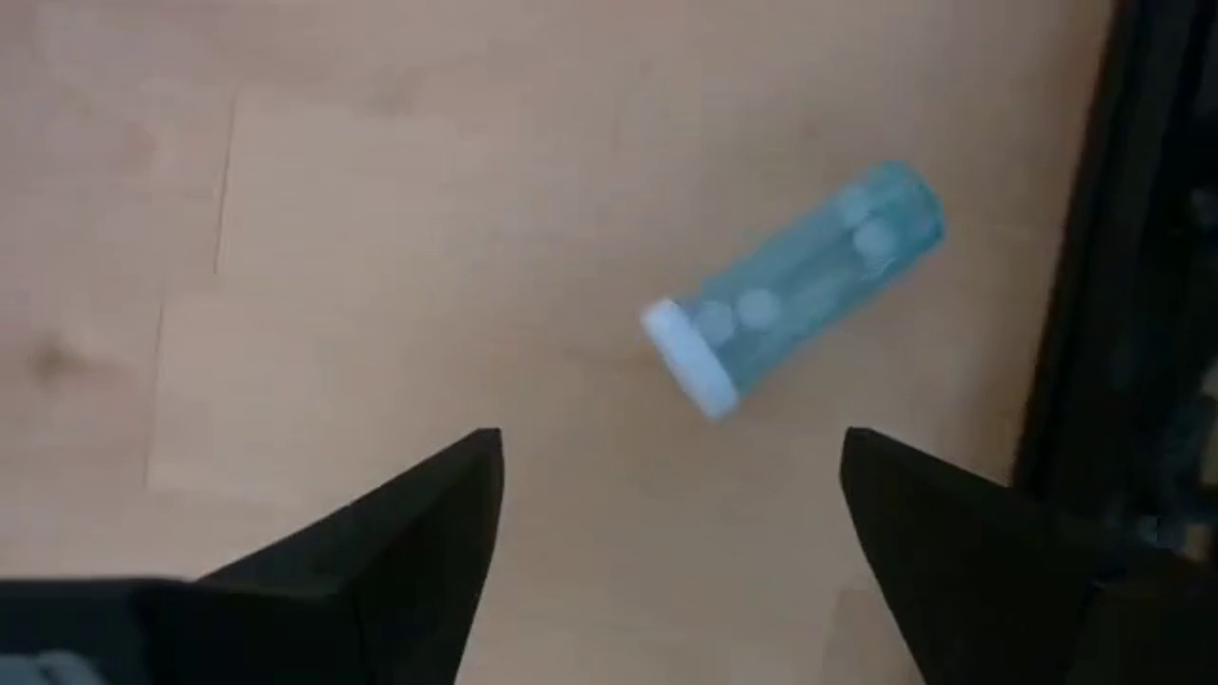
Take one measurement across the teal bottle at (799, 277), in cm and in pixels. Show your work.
True size: about 2.5 cm
Edge pixels: (772, 234), (829, 324)
Size in pixels = sqrt((829 - 772)^2 + (324 - 234)^2) = 107 px
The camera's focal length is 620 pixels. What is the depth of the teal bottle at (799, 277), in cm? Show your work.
Depth = focal length * true size / size in pixels = 620 * 2.5 / 107 = 14.5 cm
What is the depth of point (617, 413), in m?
0.146
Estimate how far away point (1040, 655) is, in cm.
6.3
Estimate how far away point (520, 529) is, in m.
0.147
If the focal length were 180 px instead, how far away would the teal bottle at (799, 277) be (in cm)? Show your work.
Depth = focal length * true size / size in pixels = 180 * 2.5 / 107 = 4.2 cm
